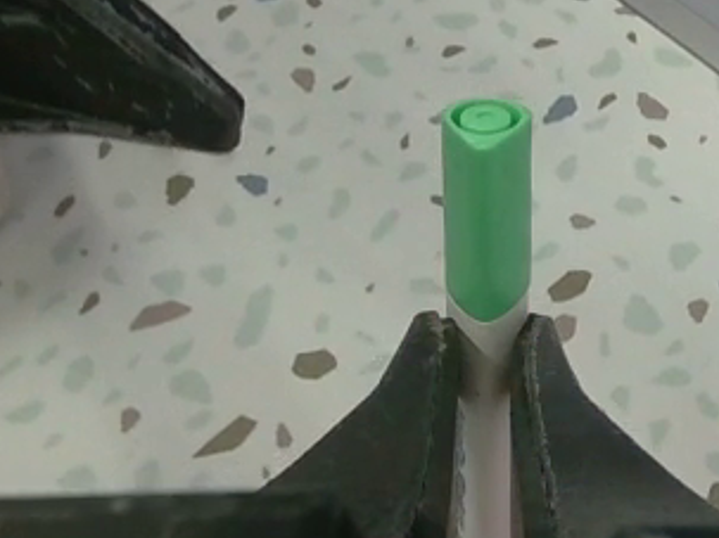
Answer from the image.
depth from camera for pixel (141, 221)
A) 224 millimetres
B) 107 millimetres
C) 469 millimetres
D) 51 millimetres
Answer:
C
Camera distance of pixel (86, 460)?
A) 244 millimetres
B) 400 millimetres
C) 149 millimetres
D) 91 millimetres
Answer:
B
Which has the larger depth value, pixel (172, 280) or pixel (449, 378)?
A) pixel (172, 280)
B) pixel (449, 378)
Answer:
A
